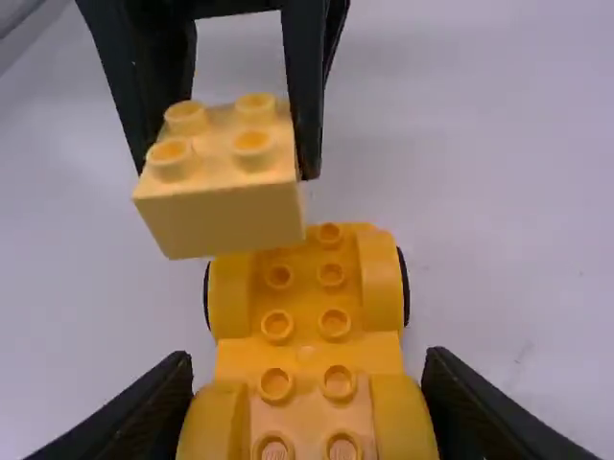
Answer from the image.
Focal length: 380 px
**If this photo were turned upside down, which would then appear higher in it: the light yellow block at pixel column 216, row 192 or the black wheel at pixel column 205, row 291?**
The black wheel.

**If the left and right halves of the photo were swapped, would the black wheel end up in the right half?**
Yes.

**Would the black wheel need a longer hook than the light yellow block at pixel column 216, row 192 to pull it in to the camera?**
Yes.

